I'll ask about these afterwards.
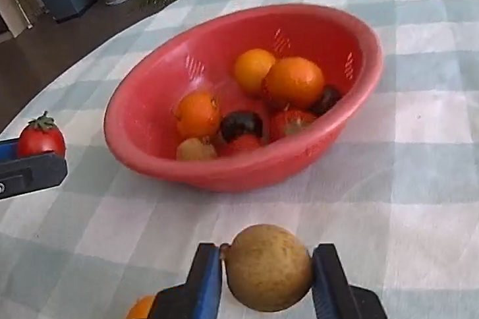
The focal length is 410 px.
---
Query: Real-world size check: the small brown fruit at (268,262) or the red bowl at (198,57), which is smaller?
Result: The small brown fruit
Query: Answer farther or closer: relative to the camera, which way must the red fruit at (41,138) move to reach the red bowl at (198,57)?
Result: Farther
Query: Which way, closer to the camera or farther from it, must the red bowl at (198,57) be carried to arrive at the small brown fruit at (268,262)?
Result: Closer
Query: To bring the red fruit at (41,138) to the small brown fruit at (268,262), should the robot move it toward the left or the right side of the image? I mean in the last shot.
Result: Right
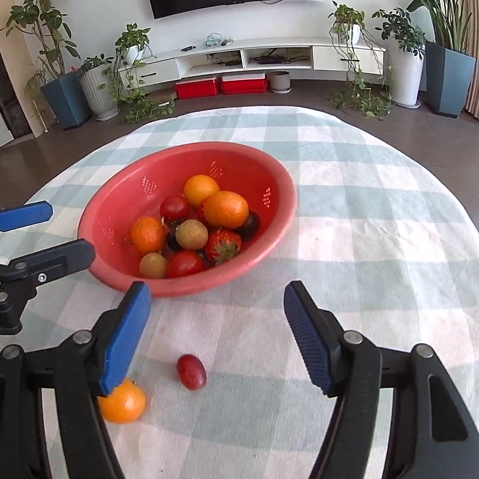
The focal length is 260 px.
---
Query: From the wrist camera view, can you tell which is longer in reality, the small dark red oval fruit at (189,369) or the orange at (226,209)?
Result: The orange
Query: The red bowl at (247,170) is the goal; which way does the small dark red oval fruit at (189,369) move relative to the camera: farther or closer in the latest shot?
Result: Farther
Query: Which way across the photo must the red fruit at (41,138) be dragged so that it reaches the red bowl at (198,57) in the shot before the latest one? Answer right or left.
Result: Right
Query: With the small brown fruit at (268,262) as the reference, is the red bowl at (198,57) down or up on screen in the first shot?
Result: Up
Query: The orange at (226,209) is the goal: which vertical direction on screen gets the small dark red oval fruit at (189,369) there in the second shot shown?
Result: Up
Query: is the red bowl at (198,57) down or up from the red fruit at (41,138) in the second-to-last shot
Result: Up
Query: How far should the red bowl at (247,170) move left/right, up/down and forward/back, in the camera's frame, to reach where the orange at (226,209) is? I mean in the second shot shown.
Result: 0.025 meters to the left, then 0.043 meters down, then 0.057 meters back
